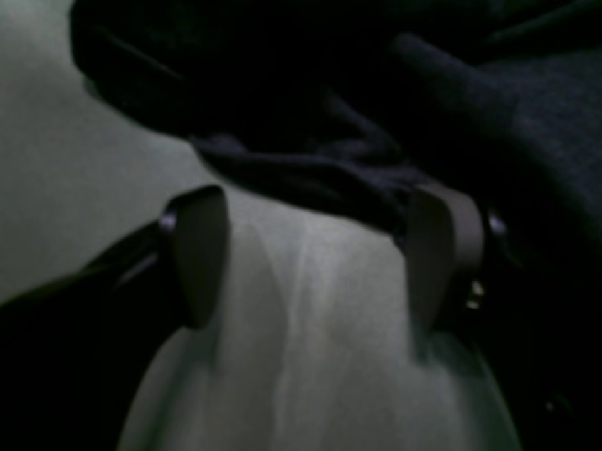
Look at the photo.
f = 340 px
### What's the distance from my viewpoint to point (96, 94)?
142 mm

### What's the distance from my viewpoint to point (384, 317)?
102 mm

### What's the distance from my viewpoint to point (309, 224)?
114 mm

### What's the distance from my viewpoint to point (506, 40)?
118 mm

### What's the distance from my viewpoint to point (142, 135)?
133 mm

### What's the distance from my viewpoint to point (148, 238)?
79 mm

